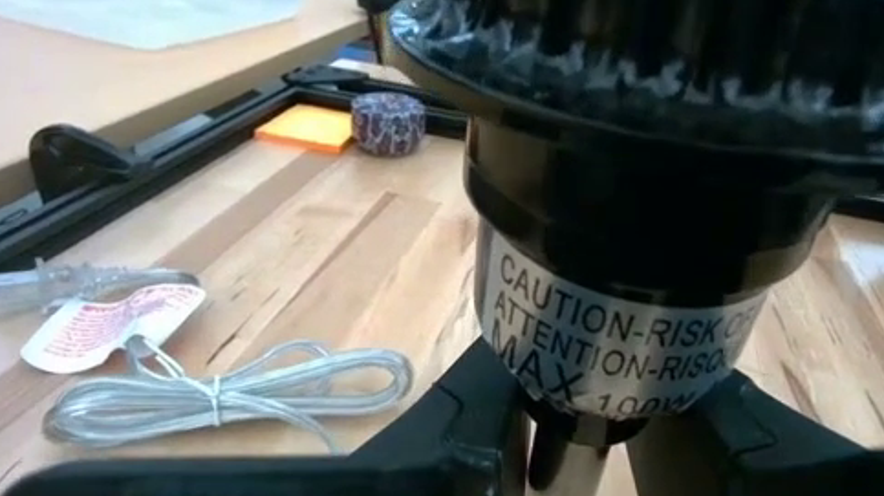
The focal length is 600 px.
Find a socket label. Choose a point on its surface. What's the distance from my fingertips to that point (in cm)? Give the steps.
Where the fingertips would meet: pixel (577, 343), depth ≈ 11.0 cm
Socket label: pixel (621, 359), depth ≈ 6.4 cm
Forward = object depth - fingertip depth = 6.4 - 11.0 = -4.6 cm
Right of the fingertips ≈ 0.1 cm
Down from the fingertips ≈ -0.6 cm
Straight-line distance = sqrt(forward^2 + right^2 + down^2) = sqrt((-4.6)^2 + 0.1^2 + (-0.6)^2) = 4.6 cm
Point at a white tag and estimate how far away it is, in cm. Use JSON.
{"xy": [88, 328], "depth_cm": 24.5}
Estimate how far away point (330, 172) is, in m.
0.395
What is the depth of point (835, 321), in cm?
33.2
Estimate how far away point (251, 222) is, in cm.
33.0
